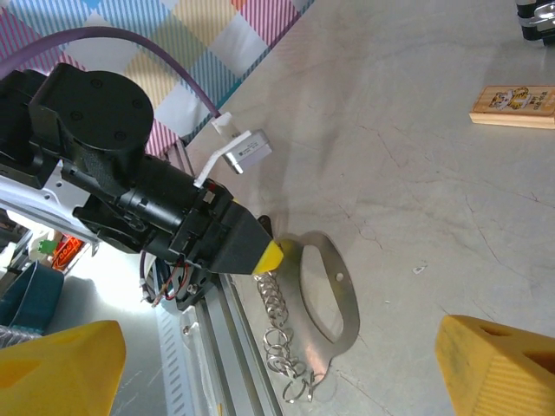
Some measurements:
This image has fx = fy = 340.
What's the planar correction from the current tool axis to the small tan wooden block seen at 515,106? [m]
Right 0.184 m / up 0.029 m
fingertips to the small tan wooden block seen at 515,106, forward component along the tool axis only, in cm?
Roughly 20.2 cm
